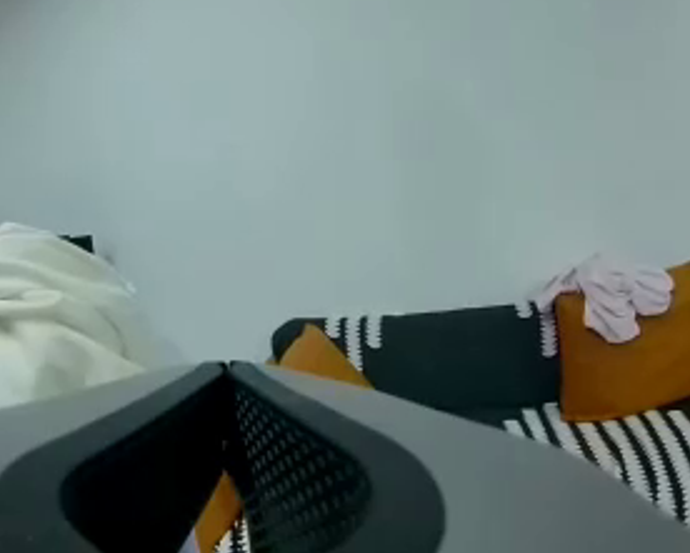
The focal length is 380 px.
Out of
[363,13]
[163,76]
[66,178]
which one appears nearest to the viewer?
[363,13]

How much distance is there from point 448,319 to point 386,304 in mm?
200

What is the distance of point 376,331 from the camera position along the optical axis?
4.103 feet

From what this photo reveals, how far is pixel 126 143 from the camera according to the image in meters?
1.274

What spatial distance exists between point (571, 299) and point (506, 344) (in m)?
0.230

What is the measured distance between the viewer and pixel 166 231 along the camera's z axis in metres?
1.344

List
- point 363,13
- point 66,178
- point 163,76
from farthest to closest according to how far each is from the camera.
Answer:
point 66,178, point 163,76, point 363,13

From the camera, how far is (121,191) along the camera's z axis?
133.2 centimetres

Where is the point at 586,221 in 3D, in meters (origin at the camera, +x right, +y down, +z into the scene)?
(0.741, -0.137, 1.124)

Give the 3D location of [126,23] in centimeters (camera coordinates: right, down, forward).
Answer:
(-85.7, -102.5, 113.6)

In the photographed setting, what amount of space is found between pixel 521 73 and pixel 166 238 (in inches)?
53.50

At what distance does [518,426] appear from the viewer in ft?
3.604

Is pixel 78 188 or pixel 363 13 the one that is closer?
pixel 363 13

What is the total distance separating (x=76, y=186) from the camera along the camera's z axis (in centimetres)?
136.4

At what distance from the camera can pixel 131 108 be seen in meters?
1.233

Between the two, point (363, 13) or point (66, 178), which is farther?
point (66, 178)

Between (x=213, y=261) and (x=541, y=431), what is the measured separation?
46.16 inches

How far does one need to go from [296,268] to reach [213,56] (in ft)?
2.706

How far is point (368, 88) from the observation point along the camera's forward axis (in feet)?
3.646

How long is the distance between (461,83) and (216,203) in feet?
2.993

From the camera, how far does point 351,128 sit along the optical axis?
45.33 inches

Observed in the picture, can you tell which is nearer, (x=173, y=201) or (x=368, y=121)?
(x=368, y=121)

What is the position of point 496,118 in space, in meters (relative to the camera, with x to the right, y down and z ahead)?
(0.473, -0.447, 1.086)
